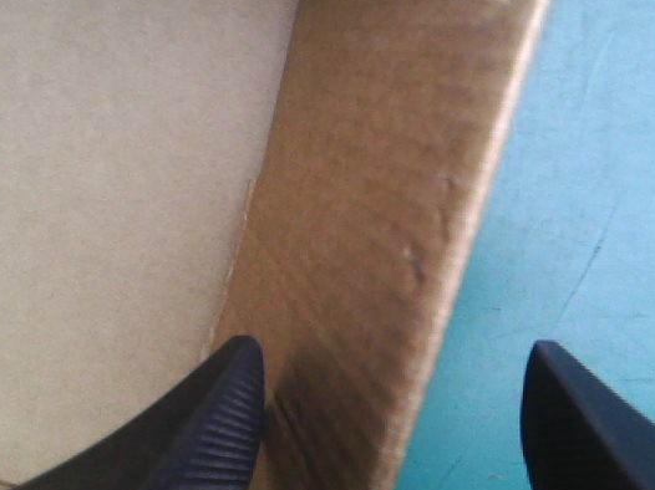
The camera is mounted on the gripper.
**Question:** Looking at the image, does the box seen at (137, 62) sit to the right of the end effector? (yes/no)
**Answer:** no

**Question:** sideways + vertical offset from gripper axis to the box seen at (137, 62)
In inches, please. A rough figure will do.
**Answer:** 3 in left; 2 in up.

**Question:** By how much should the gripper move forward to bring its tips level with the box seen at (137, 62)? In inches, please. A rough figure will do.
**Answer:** About 3 in.

